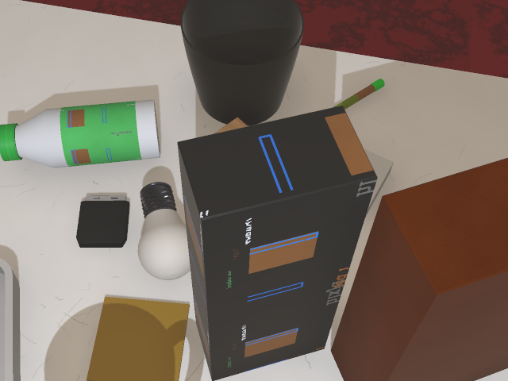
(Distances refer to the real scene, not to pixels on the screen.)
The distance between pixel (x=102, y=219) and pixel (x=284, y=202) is 27.2 cm.
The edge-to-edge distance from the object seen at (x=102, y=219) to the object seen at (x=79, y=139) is 2.6 cm.
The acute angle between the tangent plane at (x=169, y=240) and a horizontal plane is 12°.
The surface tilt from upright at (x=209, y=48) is 9°.
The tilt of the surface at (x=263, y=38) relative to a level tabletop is 81°.
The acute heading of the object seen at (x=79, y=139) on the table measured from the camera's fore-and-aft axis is 79°.
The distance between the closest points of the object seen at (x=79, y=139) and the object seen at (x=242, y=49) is 3.9 cm.
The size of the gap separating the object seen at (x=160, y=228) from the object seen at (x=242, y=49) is 8.8 cm.
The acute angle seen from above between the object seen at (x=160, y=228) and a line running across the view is 76°.
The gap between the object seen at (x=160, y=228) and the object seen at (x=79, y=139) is 3.5 cm.
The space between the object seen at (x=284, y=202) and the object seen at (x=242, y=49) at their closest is 15.5 cm.
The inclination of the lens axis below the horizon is 57°.
